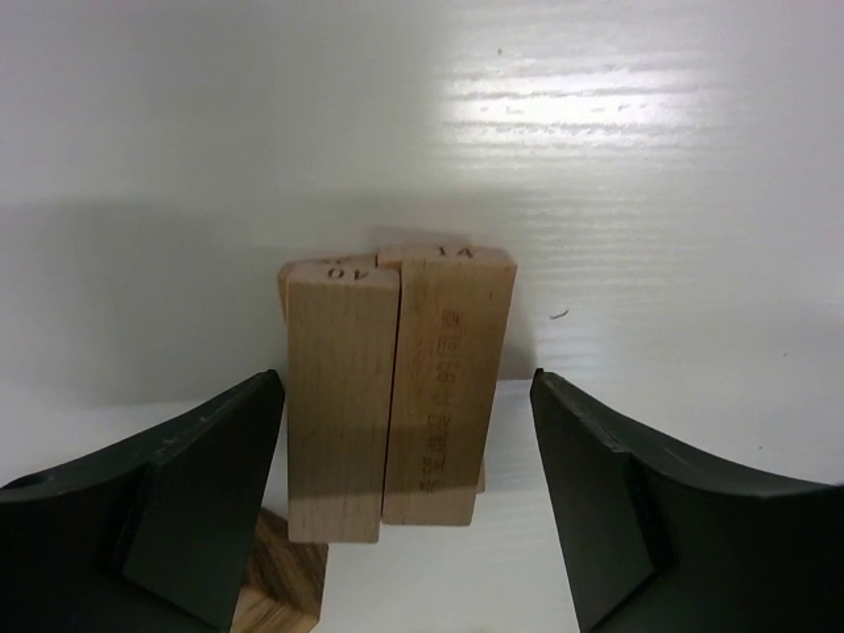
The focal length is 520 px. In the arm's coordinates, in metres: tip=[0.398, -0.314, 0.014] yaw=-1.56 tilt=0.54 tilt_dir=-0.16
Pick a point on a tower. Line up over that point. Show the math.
Tower: pixel (400, 388)
Spot straight below the gripper: (403, 381)
Error right in the image: about -0.002 m
Error up in the image: about 0.010 m
Image right, in the arm's axes = (cos(yaw), sin(yaw)) = (cos(-1.56), sin(-1.56)) = (0.011, -1.000)
Image up, in the arm's axes = (-sin(yaw), cos(yaw)) = (1.000, 0.011)
Move = error right * image right + error up * image up = -0.002 * (0.011, -1.000) + 0.010 * (1.000, 0.011) = (0.010, 0.002) m
New position = tip + move = (0.398, -0.314) + (0.010, 0.002) = (0.408, -0.312) m
Distance to move = sqrt(0.010^2 + 0.002^2) = 0.010 m
Lined up to begin with (within 0.02 m)? 0.010 < 0.02, so yes
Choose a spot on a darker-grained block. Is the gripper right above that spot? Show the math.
Darker-grained block: pixel (284, 582)
Spot straight below the gripper: (403, 381)
Error right in the image: about -0.039 m
Error up in the image: about -0.059 m
Image right, in the arm's axes = (cos(yaw), sin(yaw)) = (cos(-1.56), sin(-1.56)) = (0.011, -1.000)
Image up, in the arm's axes = (-sin(yaw), cos(yaw)) = (1.000, 0.011)
Move = error right * image right + error up * image up = -0.039 * (0.011, -1.000) + (-0.059) * (1.000, 0.011) = (-0.059, 0.038) m
New position = tip + move = (0.398, -0.314) + (-0.059, 0.038) = (0.339, -0.276) m
Distance to move = sqrt((-0.059)^2 + 0.038^2) = 0.070 m
Lined up (within 0.02 m)? 0.070 >= 0.02, so no
